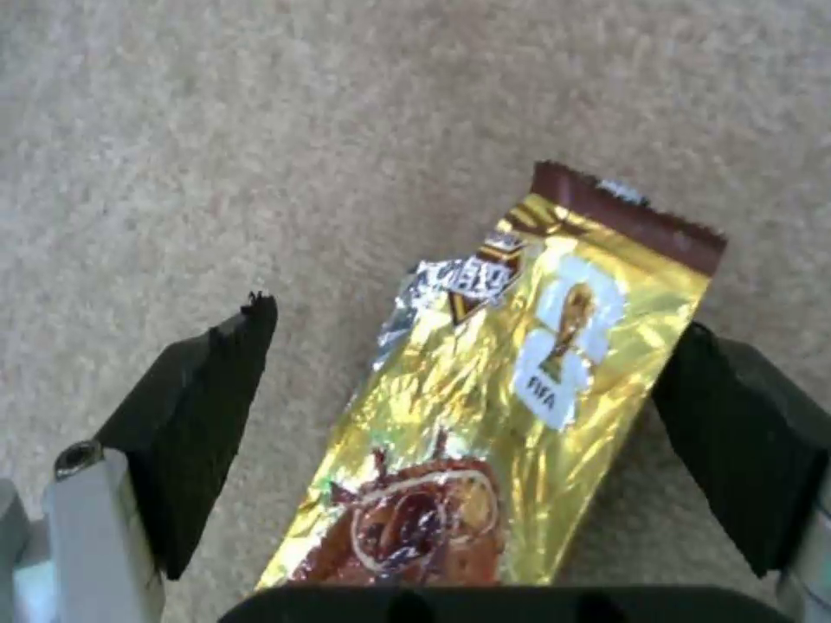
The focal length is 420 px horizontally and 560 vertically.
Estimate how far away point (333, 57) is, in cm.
16.7
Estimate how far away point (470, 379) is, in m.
0.123
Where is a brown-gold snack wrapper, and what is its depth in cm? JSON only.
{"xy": [474, 446], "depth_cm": 12.0}
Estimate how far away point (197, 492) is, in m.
0.082
